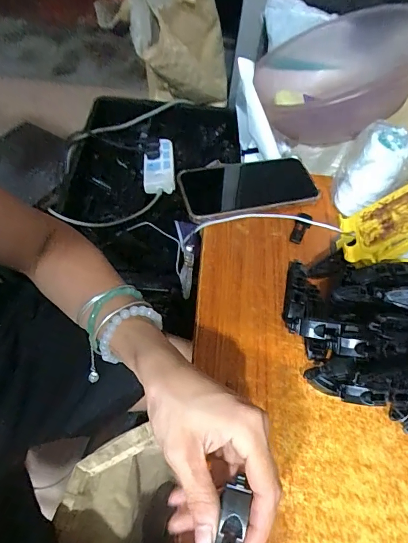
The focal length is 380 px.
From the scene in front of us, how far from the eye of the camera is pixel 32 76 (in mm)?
1745

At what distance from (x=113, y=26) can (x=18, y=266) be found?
821 mm

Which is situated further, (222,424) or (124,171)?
(124,171)

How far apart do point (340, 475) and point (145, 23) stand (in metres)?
0.992

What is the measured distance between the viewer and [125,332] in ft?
0.960

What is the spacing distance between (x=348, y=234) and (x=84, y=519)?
0.496 metres

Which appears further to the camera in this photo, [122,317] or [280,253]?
[280,253]

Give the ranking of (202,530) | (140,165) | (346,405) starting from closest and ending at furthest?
(202,530) → (346,405) → (140,165)

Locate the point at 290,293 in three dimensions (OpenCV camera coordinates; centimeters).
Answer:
(8.9, 2.2, 39.3)

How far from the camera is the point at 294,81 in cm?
88.0

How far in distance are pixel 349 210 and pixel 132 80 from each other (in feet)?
4.915

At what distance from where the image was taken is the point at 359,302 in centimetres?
37.3

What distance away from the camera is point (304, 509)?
300mm

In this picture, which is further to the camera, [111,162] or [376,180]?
[111,162]

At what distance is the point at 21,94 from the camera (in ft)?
5.168

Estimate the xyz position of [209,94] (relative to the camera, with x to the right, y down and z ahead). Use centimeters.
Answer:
(1.6, -49.6, 107.0)

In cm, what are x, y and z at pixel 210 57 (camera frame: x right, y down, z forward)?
(1.8, -61.1, 108.8)

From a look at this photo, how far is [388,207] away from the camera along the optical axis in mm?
396

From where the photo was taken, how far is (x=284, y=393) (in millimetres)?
350

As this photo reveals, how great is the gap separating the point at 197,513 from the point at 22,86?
185.6 centimetres

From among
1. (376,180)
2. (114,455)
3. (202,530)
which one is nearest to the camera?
(202,530)

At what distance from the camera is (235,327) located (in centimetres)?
38.4

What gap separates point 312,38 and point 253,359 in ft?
2.925
